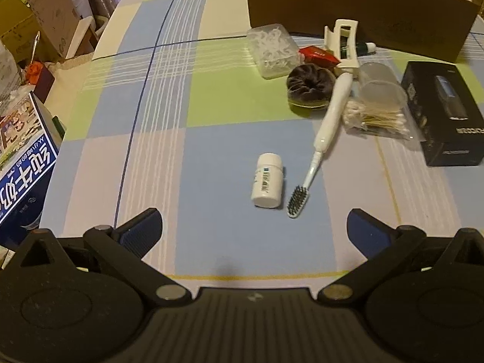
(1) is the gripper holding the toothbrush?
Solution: no, it's not
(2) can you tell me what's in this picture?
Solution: a black gripper reaches over a checked cloth with a small white bottle, a toothbrush, a dark scrunchie, a black box and some other small items on it.
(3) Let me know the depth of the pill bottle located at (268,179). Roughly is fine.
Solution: 10 inches
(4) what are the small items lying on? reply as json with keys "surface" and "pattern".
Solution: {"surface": "cloth-covered table", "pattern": "checked"}
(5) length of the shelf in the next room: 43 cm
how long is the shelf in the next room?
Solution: 43 cm
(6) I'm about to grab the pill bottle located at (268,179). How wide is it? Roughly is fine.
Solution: 1 inch
